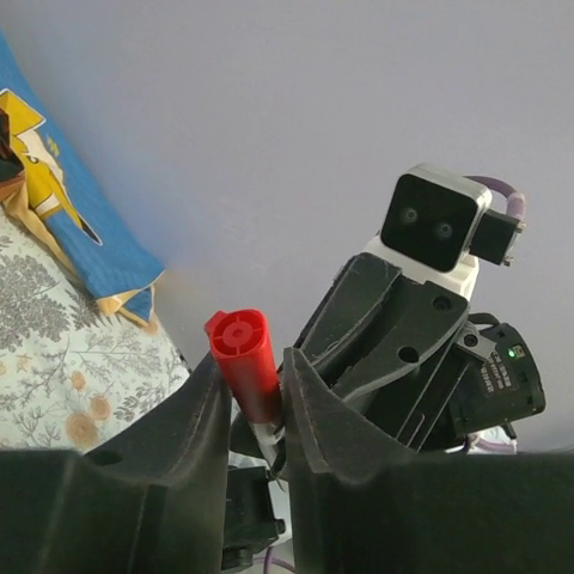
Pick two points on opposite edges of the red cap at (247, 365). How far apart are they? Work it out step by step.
Real span ≈ 1.1 cm
Opposite edges: (222, 371), (273, 360)
Span in pixels = √((273 − 222)² + (371 − 360)²) = 52 px
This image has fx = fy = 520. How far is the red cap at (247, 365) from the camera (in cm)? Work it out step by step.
Depth = focal length × real span ÷ span in pixels = 520 × 1.1 ÷ 52 = 11.0 cm
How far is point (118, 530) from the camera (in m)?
0.045
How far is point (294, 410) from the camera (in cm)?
9.6
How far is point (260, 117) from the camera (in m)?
0.708
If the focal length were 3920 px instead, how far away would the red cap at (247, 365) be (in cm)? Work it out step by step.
Depth = focal length × real span ÷ span in pixels = 3920 × 1.1 ÷ 52 = 82.9 cm
